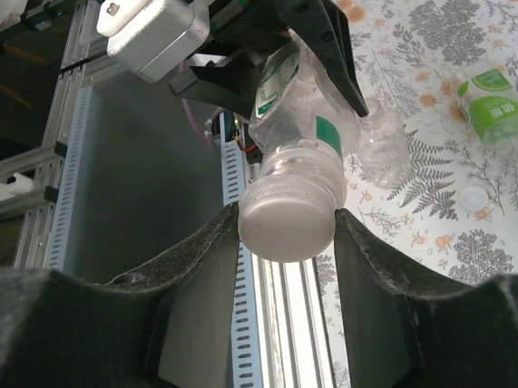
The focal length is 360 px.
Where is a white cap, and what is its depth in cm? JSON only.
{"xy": [287, 211], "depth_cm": 13.2}
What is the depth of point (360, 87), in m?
0.579
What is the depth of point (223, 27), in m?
0.199
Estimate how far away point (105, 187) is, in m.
0.690
